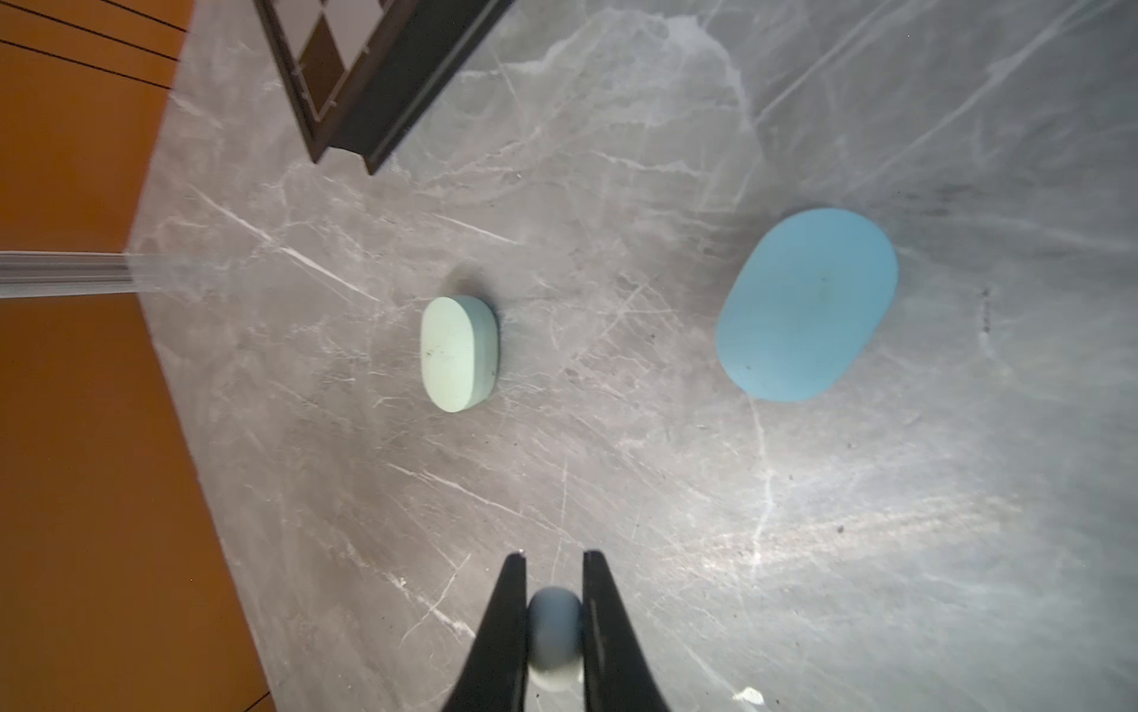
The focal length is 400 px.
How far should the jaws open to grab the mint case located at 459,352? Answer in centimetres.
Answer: 4.4
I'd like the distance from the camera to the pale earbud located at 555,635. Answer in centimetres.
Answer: 7.3
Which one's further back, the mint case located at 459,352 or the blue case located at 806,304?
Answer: mint case
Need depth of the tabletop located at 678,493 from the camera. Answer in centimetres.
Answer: 18.2
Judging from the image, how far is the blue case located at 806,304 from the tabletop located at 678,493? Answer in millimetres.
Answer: 97
